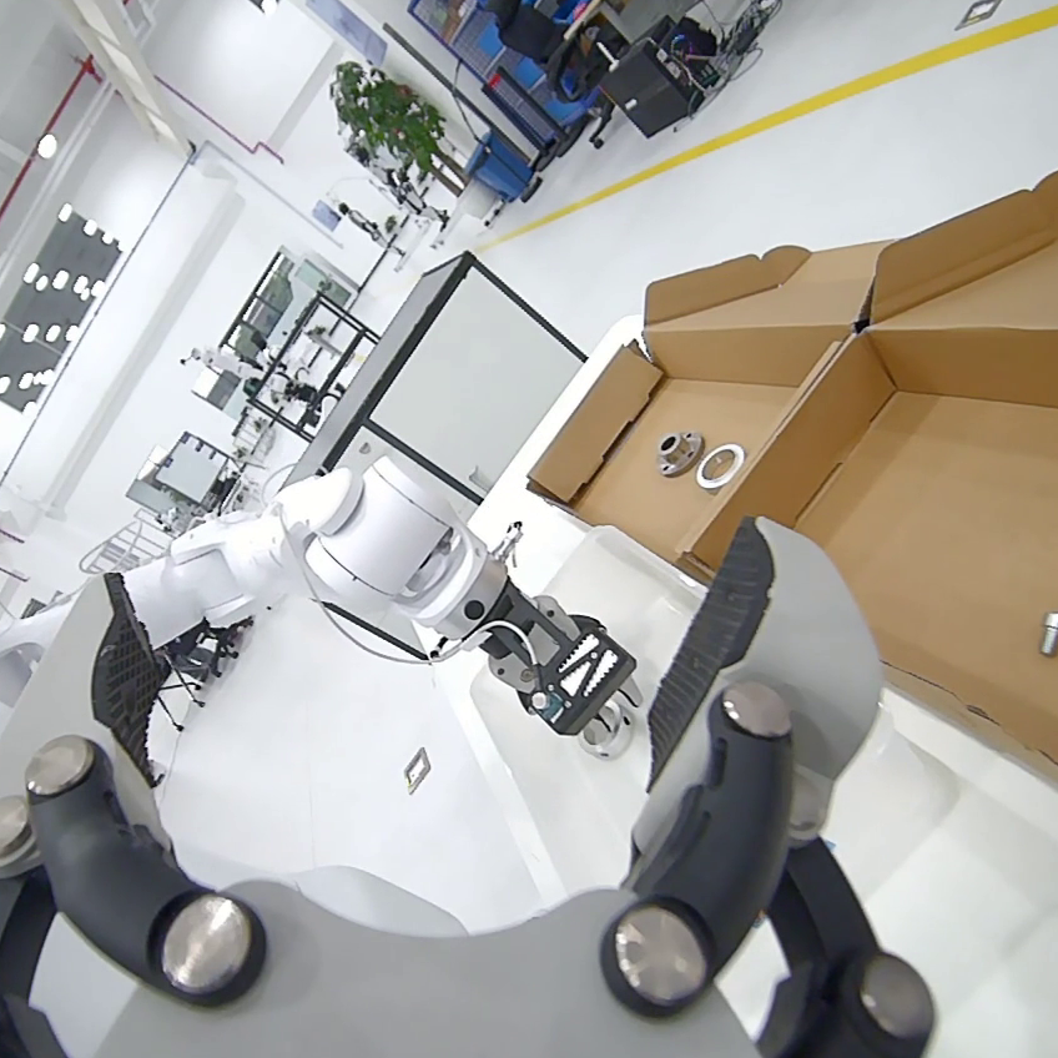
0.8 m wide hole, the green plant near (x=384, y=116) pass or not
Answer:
yes
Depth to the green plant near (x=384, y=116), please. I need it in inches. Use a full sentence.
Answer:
The green plant near (x=384, y=116) appears at a camera distance of 192.9 in.
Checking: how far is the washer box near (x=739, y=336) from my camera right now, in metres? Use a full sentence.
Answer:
From the lens, the washer box near (x=739, y=336) is about 0.572 m away.
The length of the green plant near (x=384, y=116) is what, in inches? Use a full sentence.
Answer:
From one end to the other, the green plant near (x=384, y=116) is roughly 39.0 in.
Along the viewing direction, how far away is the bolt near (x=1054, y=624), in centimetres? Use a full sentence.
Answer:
The camera sees the bolt near (x=1054, y=624) at a depth of 29.1 cm.
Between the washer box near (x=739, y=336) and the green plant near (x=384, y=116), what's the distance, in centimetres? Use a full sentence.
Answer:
The segment joining the washer box near (x=739, y=336) and the green plant near (x=384, y=116) has a length of 557.6 cm.
